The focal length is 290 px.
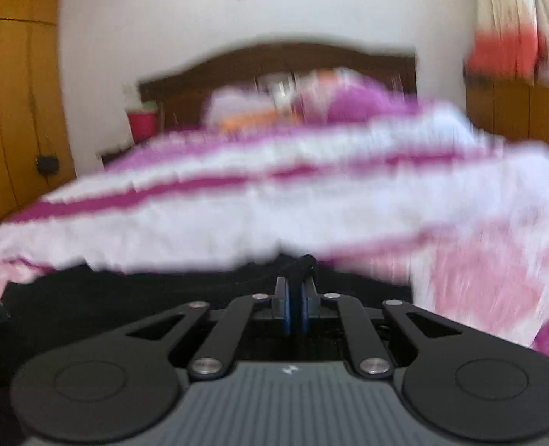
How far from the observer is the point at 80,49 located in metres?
1.79

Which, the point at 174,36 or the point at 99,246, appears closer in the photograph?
the point at 99,246

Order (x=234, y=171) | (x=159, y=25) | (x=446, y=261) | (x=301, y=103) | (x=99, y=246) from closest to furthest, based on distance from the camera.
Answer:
1. (x=446, y=261)
2. (x=99, y=246)
3. (x=234, y=171)
4. (x=301, y=103)
5. (x=159, y=25)

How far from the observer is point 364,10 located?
63.90 inches

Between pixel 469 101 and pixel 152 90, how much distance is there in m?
2.53

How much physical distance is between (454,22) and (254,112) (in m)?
1.82

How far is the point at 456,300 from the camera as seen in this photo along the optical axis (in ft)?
0.60

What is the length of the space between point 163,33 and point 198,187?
200.2 cm

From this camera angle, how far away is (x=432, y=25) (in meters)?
1.59

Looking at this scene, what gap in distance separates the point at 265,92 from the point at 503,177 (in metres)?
1.80

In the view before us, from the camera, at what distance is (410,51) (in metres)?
1.71

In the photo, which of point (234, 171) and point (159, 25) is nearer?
point (234, 171)

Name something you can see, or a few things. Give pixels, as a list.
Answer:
- black garment [305,266]
- cloth [113,296]

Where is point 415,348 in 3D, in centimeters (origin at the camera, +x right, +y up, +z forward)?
(3.4, -3.1, 5.9)

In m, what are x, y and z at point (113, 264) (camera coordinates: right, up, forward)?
(-0.200, -0.053, 0.314)

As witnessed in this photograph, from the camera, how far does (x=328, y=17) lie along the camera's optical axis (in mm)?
1678

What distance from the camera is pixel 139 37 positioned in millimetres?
1777

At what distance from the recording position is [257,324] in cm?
8.9
